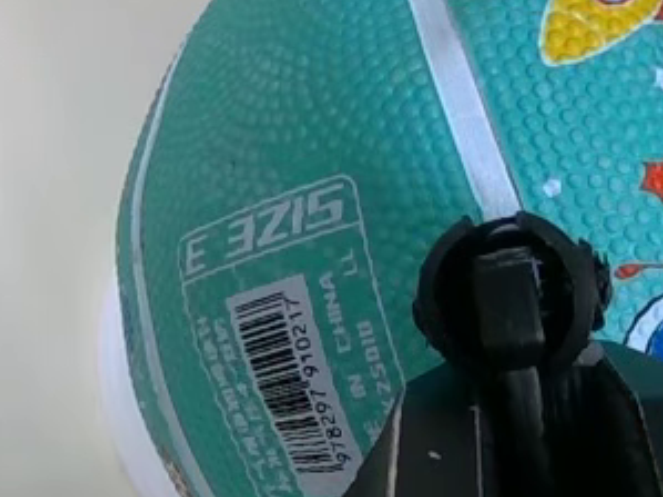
Input: 6 centimetres: is pixel (655, 320) farther than that from the camera?
Output: Yes
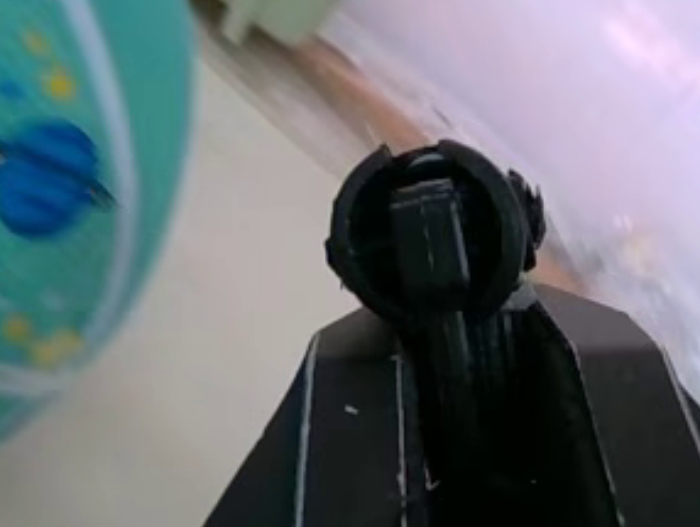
Input: 6 centimetres: is pixel (414, 180) farther than that from the camera?
Output: Yes
